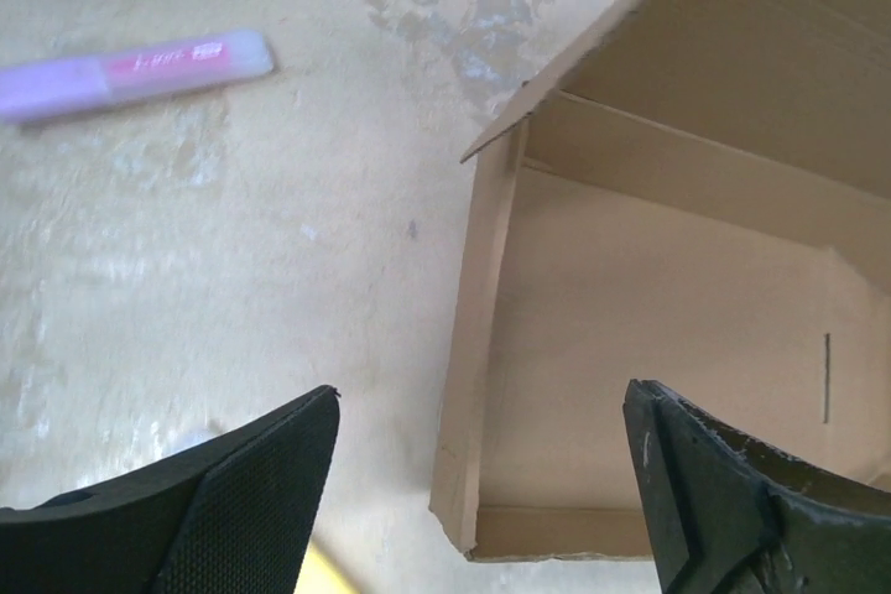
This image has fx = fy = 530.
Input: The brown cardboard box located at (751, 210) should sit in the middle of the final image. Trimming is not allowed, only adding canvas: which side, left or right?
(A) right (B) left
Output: (A) right
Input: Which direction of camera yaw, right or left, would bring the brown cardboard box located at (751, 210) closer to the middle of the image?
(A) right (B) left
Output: (A) right
